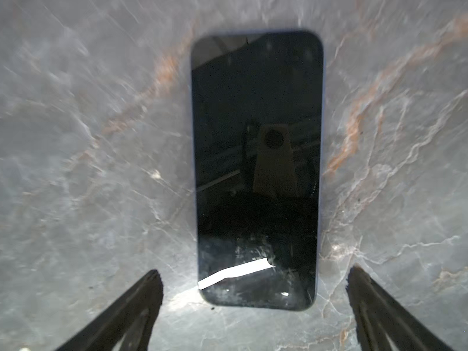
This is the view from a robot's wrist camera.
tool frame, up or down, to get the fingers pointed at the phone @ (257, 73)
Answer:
Shift up.
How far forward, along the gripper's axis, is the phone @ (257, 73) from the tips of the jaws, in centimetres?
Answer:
That'd be 5.3 cm.
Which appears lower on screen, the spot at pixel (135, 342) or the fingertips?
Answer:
The spot at pixel (135, 342) is lower in the picture.
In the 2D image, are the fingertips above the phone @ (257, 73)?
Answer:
No.
